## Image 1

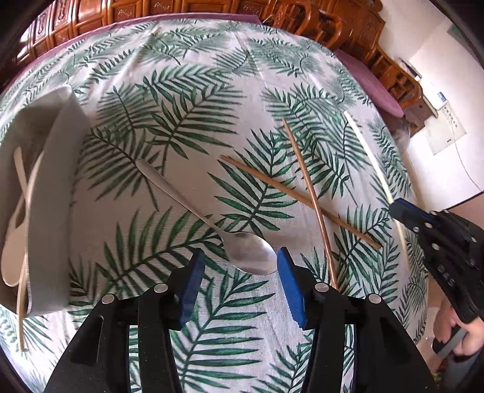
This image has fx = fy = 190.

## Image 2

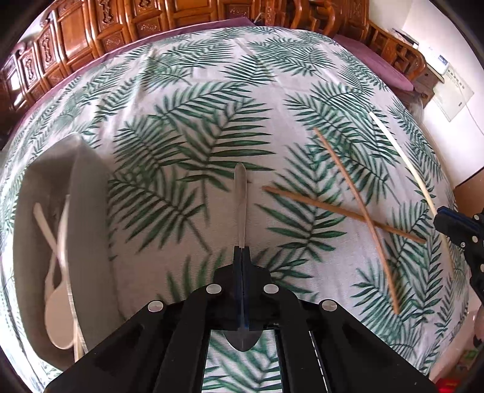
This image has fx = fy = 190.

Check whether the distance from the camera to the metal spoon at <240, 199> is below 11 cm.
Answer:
No
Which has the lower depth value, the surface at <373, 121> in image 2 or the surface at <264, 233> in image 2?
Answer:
The surface at <264, 233> in image 2
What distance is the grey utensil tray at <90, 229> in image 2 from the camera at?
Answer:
10.8 cm
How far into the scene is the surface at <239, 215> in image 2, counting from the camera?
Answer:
14.3 cm
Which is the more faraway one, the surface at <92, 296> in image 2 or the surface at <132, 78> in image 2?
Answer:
The surface at <132, 78> in image 2
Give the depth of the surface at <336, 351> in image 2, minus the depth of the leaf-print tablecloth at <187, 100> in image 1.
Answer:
-13.1 cm
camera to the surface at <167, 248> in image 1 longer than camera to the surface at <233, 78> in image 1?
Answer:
No
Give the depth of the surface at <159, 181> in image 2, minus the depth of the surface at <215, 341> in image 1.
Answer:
3.9 cm
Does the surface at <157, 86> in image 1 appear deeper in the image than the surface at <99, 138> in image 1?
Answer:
Yes
